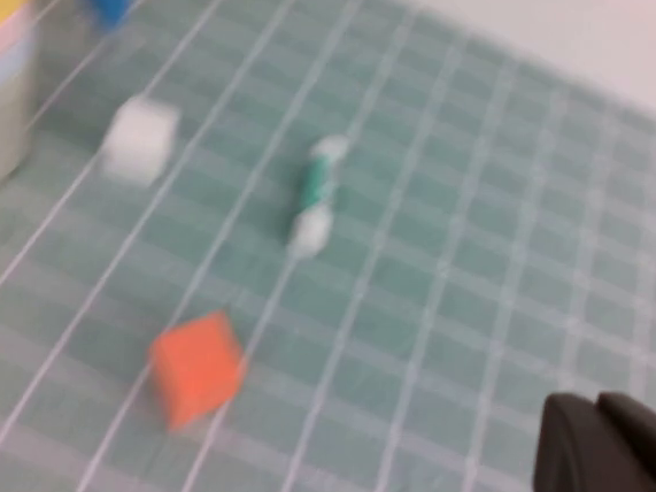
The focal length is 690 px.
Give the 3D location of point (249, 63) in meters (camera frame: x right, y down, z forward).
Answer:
(-0.061, -0.143, 0.544)

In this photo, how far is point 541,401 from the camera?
449 millimetres

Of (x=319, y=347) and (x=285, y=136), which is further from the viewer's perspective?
(x=285, y=136)

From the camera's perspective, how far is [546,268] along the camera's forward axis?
1.682ft

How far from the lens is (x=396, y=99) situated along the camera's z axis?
56.8cm

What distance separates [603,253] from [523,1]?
230mm

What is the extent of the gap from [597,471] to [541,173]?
0.506 meters

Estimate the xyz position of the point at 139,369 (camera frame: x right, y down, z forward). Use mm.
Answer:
(-106, 70, 388)

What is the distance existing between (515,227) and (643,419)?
438 mm

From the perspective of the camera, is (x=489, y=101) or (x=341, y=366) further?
(x=489, y=101)

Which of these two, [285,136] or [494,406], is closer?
[494,406]

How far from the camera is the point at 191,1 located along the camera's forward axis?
56.4 centimetres

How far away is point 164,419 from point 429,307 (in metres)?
0.187

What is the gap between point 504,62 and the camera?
0.630m

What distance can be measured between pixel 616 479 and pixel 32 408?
340 millimetres

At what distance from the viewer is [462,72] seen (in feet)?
1.992

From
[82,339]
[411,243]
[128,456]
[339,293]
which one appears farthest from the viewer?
[411,243]

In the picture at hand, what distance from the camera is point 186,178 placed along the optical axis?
46.8 cm

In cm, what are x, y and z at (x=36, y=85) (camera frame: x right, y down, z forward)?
(-20.1, -11.0, 47.7)

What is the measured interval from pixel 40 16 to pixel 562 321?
1.428 feet

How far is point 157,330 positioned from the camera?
40.4cm

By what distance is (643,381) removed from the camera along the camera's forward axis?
48.0 centimetres

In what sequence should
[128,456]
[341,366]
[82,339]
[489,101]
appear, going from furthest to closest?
[489,101] → [341,366] → [82,339] → [128,456]
